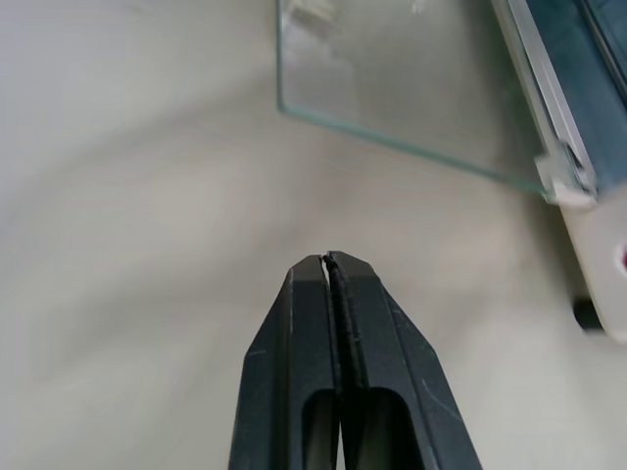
Looking at this photo, is the spot at pixel x=593, y=319 farther from the camera than the spot at pixel x=441, y=377? Yes or no?
Answer: yes
The spot at pixel x=336, y=260 is how far from the camera? Use mm. Roughly is fine.
Answer: 85 mm
How much distance separates the camera from the spot at pixel x=198, y=244? Use mm. Roughly is fine.
Answer: 113 mm
How far does the spot at pixel x=611, y=270 lie from the point of view of this shot? Use mm. Roughly is fine.
Answer: 153 mm
